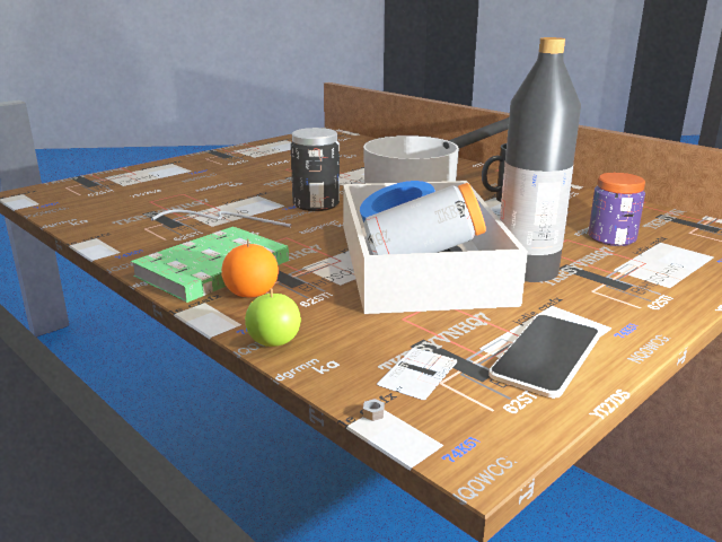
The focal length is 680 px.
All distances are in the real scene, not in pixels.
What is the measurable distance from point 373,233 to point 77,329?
155.0 centimetres

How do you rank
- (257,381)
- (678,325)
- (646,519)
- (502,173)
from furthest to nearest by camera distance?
(646,519) > (502,173) > (678,325) > (257,381)

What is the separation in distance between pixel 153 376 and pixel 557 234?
4.310 feet

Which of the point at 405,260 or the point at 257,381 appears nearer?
the point at 257,381

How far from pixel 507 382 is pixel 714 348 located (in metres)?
0.722

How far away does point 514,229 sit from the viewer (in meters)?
0.911

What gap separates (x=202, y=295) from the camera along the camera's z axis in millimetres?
887

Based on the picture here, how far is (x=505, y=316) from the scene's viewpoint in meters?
0.838

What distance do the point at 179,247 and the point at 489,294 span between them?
1.453ft

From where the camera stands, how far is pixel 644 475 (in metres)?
1.414

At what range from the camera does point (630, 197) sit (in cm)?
101.1

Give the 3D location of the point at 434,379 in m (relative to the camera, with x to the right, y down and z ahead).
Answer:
(0.077, 0.113, 0.708)

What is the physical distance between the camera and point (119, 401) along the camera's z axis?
1764mm

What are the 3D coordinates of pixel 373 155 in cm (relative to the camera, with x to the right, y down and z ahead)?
(2.2, -20.0, 118.3)

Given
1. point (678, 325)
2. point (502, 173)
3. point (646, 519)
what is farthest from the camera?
point (646, 519)

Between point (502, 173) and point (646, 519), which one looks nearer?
point (502, 173)

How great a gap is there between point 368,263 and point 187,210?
487 millimetres

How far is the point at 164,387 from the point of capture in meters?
1.821

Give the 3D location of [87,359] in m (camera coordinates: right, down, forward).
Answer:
(-0.782, 0.253, 1.950)

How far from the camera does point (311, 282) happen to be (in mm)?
926

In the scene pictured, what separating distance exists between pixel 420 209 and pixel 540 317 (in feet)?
0.657

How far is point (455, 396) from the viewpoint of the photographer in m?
0.682
